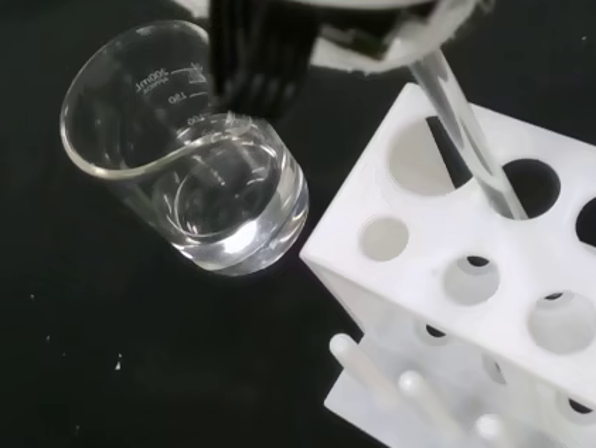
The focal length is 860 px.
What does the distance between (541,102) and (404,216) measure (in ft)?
0.440

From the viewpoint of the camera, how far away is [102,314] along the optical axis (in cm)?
40.2

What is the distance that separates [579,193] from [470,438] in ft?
0.361

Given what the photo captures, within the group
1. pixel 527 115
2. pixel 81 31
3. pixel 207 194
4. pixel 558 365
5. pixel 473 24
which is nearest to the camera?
pixel 558 365

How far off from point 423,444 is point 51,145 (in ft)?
0.834

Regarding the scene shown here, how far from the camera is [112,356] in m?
0.390

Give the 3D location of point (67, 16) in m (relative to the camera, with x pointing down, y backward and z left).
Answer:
(-0.120, -0.499, 0.133)

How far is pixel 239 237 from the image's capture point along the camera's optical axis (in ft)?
1.178

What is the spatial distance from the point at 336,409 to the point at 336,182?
10.3 centimetres

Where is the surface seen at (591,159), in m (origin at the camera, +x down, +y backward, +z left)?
(-0.019, -0.255, -0.087)

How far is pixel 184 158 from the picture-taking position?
0.299 m

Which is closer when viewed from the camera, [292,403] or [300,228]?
[292,403]

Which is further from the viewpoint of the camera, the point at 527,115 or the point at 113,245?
the point at 113,245

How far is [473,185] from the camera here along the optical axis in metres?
0.266

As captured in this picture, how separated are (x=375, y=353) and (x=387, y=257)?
0.244 ft

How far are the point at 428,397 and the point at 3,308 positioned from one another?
0.770ft

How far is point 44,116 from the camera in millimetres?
470

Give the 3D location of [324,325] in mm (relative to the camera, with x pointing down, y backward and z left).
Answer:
(42, -362, -11)

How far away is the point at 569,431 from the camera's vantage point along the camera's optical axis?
12.00 inches

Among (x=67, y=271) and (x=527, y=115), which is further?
(x=67, y=271)

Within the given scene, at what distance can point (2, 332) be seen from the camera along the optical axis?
1.368ft

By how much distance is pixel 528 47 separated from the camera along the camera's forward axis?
0.386m

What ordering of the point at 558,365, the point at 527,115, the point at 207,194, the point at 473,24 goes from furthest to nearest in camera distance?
the point at 473,24 > the point at 527,115 > the point at 207,194 > the point at 558,365
